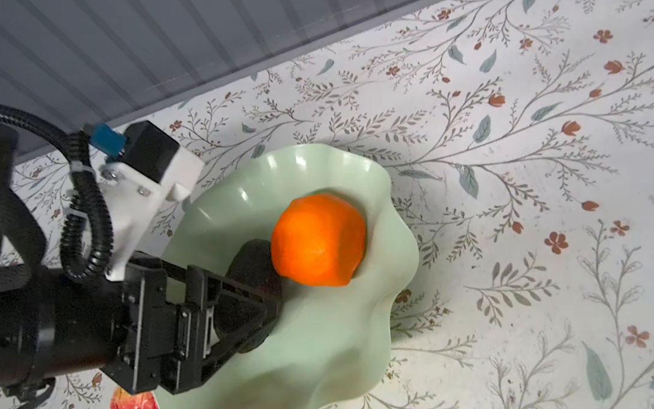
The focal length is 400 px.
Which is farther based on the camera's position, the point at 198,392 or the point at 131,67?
the point at 131,67

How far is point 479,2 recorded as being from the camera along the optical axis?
0.450 metres

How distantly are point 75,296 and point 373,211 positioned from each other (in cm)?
19.8

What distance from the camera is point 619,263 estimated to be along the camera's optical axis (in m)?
0.263

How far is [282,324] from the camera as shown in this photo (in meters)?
0.355

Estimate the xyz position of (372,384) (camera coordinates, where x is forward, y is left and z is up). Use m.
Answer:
(0.242, -0.029, -0.104)

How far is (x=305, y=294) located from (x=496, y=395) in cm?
17.4

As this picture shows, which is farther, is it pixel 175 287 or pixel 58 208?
pixel 58 208

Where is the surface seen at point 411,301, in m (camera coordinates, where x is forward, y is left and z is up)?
(0.317, -0.070, -0.074)

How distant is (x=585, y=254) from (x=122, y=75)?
62.2 centimetres

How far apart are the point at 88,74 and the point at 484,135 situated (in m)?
0.549

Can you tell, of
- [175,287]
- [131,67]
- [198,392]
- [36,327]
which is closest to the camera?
[36,327]

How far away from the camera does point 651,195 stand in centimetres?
27.4

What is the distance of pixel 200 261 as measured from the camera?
370 mm

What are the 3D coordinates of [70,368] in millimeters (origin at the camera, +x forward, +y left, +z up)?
(238, 136, -84)

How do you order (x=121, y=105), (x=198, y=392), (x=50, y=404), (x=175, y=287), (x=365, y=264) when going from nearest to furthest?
(x=175, y=287)
(x=198, y=392)
(x=365, y=264)
(x=50, y=404)
(x=121, y=105)

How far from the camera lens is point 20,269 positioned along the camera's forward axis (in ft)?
0.741

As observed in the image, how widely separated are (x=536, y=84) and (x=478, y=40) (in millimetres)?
91

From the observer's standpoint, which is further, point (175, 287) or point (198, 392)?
point (198, 392)

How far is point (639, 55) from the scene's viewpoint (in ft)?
1.087

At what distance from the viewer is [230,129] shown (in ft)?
1.700

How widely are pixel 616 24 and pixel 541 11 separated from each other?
0.249 feet

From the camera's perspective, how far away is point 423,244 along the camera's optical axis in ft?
1.102
